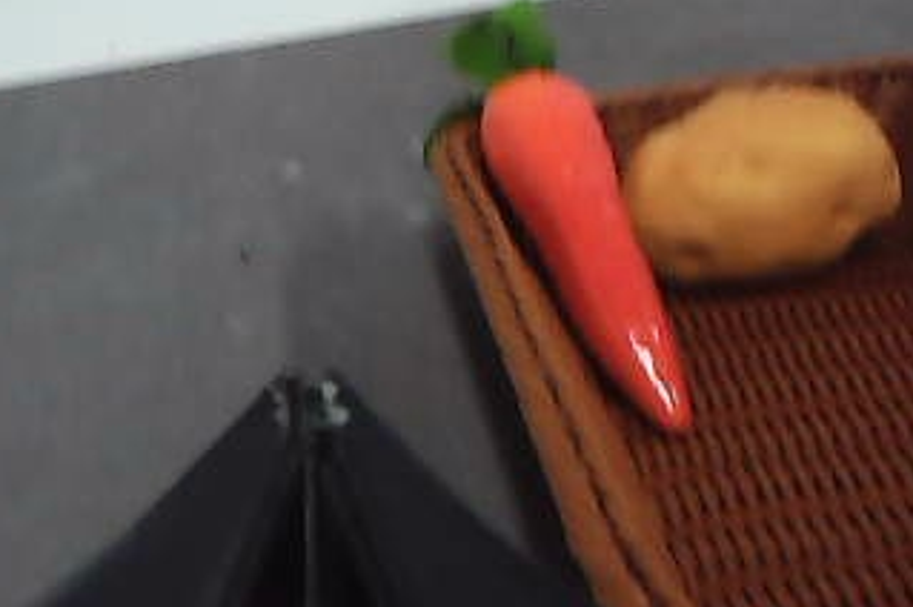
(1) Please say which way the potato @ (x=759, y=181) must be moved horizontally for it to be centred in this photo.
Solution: Left
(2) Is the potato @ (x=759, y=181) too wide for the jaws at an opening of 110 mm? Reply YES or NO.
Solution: NO
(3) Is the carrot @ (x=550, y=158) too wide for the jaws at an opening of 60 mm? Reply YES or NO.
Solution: NO
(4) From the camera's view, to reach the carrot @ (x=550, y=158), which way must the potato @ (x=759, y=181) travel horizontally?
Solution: Left
